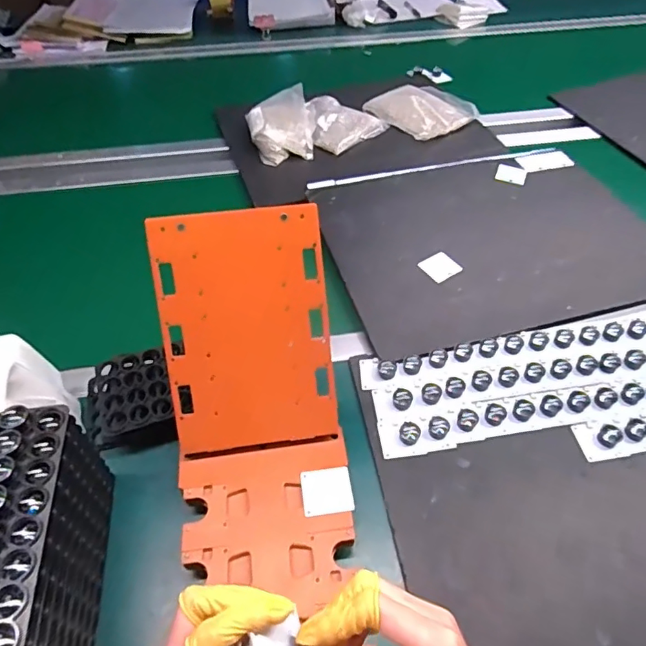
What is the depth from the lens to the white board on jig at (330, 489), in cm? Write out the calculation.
Opposite edges: (301, 495), (352, 488)
True span across the view ≈ 5.0 cm
Apparent span = √((352 − 301)² + (495 − 488)²) = 51 px
Focal length ≈ 510 px
Distance = focal length × true span ÷ apparent span = 510 × 5.0 ÷ 51 = 50.0 cm
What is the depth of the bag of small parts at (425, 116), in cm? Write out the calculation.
Opposite edges: (362, 106), (475, 119)
True span across the view ≈ 22.8 cm
Apparent span = √((475 − 362)² + (119 − 106)²) = 114 px
Distance = focal length × true span ÷ apparent span = 510 × 22.8 ÷ 114 = 102.0 cm
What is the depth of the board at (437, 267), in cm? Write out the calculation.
Opposite edges: (417, 264), (462, 269)
True span across the view ≈ 6.5 cm
Apparent span = √((462 − 417)² + (269 − 264)²) = 45 px
Distance = focal length × true span ÷ apparent span = 510 × 6.5 ÷ 45 = 73.7 cm
